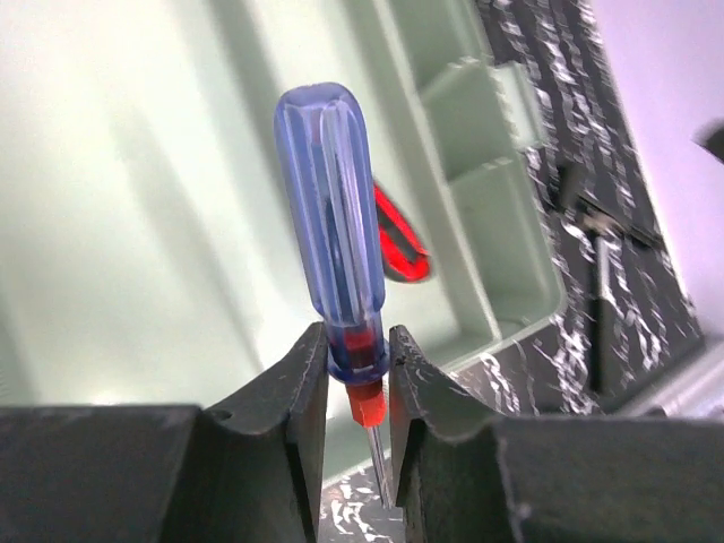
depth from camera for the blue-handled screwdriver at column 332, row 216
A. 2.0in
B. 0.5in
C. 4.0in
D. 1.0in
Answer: C
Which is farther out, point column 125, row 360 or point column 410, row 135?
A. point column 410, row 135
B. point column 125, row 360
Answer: A
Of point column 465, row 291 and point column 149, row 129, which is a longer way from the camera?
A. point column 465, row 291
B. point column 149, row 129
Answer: A
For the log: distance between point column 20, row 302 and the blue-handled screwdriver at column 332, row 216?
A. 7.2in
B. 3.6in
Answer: A
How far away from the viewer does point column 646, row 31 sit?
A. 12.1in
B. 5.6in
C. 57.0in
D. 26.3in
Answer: D
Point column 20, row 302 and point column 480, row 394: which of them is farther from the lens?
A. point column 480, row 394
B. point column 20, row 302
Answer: A
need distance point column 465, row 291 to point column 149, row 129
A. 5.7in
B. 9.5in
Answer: B
